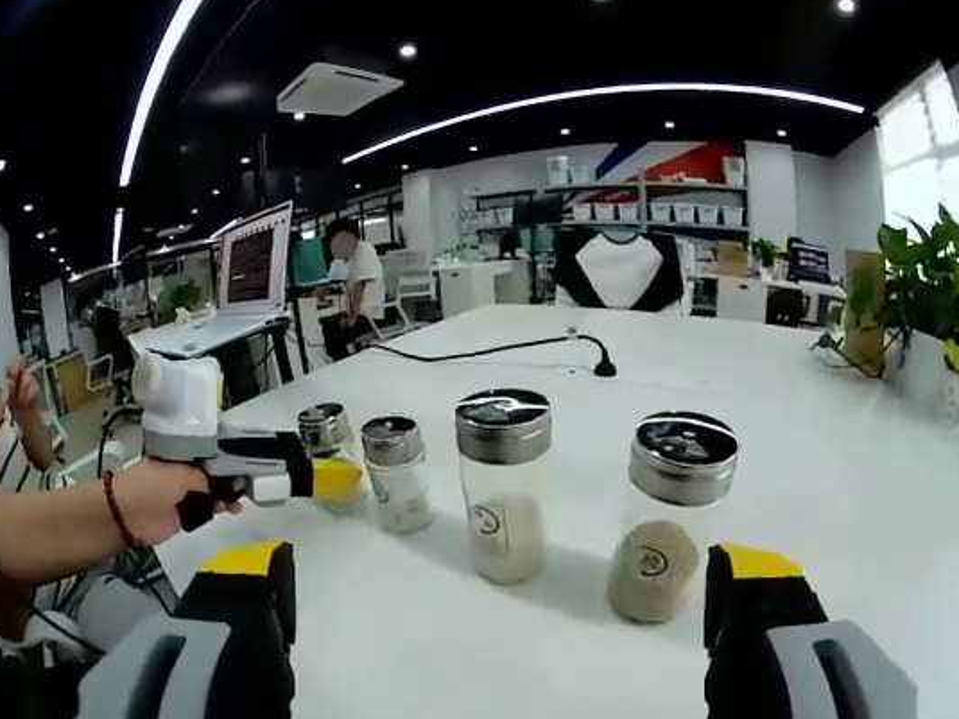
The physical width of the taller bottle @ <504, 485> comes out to 0.044 m.
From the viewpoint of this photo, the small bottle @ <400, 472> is 0.256 m away.
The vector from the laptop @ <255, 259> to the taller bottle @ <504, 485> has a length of 0.824 m.
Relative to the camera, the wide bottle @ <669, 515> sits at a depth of 0.152 m.
